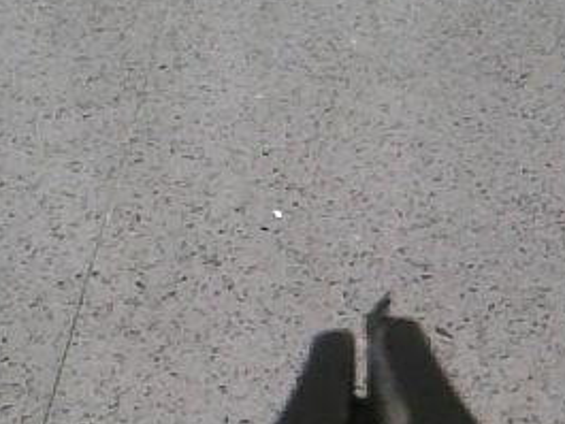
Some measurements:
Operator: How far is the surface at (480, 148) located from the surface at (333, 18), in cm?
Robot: Estimated: 11.4cm.
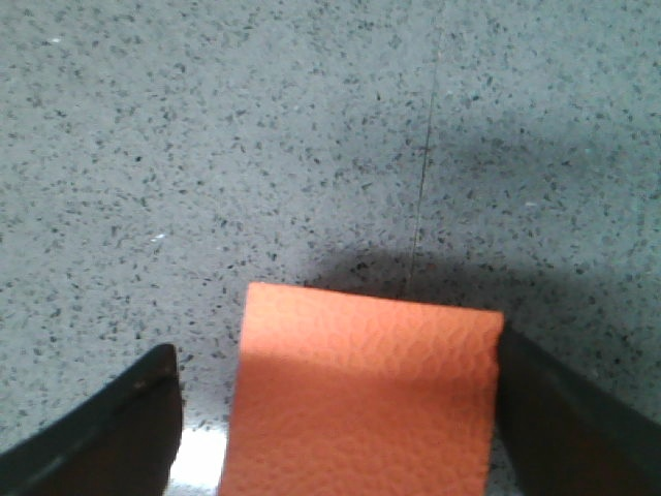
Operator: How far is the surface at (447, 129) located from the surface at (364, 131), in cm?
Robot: Estimated: 3.1cm.
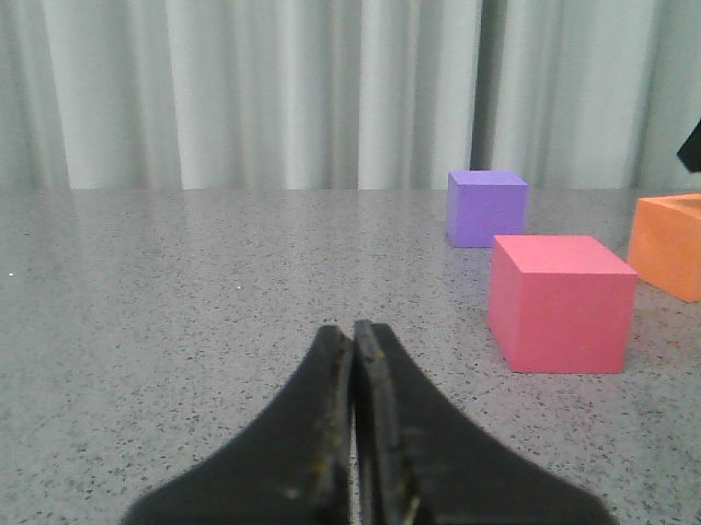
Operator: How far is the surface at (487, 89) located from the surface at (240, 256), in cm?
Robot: Estimated: 41.3cm.
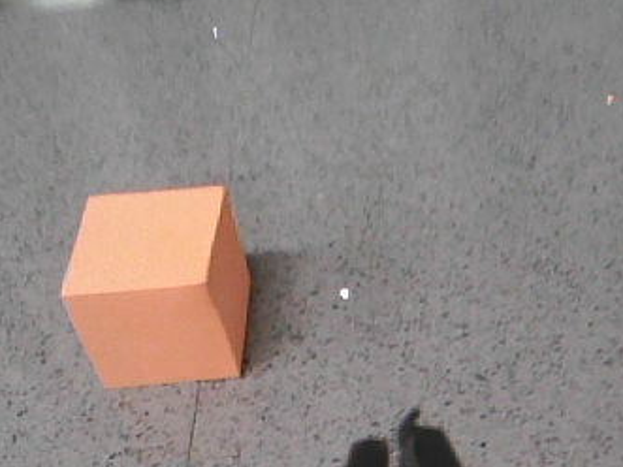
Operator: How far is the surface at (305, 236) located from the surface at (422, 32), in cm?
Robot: Estimated: 19.7cm.
